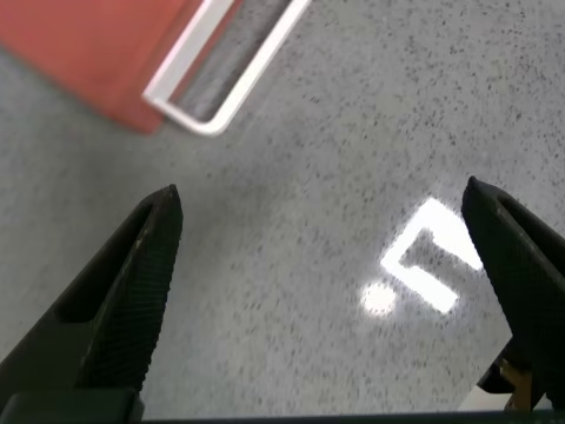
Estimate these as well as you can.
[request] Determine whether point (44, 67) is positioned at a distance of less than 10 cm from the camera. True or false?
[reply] false
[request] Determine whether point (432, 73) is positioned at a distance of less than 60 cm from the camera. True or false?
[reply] true
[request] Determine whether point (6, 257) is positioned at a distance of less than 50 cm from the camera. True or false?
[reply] true
